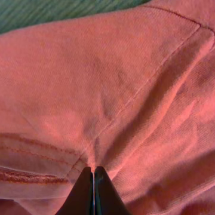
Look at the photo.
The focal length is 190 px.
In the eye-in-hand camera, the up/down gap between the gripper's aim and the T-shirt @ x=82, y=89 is 4 cm up.
